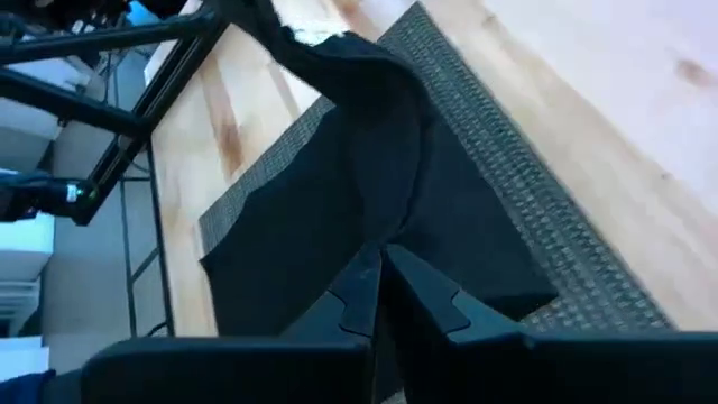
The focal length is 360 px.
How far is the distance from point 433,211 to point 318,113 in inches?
6.81

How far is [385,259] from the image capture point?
0.095 m

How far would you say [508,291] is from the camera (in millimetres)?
220

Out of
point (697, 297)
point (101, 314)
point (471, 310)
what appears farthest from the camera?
point (101, 314)

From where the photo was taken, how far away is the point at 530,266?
21.8 cm

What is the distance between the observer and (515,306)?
0.217 meters

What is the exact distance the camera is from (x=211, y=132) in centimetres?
50.1

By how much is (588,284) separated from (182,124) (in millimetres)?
567

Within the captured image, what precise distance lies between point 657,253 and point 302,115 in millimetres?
314

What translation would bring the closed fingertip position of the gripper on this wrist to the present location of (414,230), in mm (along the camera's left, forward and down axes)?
(-31, 156, 2)

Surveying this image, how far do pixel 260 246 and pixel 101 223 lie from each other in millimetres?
3399

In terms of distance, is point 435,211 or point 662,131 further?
point 435,211

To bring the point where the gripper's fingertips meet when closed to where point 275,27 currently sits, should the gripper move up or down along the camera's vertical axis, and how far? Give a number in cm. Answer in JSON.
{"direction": "up", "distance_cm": 11.5}

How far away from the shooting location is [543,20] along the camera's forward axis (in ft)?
0.807

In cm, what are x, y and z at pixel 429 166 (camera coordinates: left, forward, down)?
(-5.3, 27.0, -2.7)

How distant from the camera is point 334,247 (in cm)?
31.4

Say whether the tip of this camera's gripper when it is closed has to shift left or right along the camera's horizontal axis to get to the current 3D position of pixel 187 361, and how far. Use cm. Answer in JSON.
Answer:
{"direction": "left", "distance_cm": 2.7}

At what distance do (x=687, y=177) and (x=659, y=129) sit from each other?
2.9 cm

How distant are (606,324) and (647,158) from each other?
9.1 centimetres

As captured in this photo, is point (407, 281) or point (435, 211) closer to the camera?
point (407, 281)

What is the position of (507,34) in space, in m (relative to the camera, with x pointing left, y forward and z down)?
(-0.107, 0.260, -0.120)

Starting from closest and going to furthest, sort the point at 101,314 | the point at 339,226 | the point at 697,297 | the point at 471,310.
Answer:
the point at 471,310 < the point at 697,297 < the point at 339,226 < the point at 101,314

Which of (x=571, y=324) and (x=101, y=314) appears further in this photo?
(x=101, y=314)

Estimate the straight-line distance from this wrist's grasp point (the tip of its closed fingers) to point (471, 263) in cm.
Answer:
14.3

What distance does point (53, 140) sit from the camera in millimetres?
4073

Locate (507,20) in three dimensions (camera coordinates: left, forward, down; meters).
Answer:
(-0.108, 0.262, -0.131)

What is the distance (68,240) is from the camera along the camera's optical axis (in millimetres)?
3544
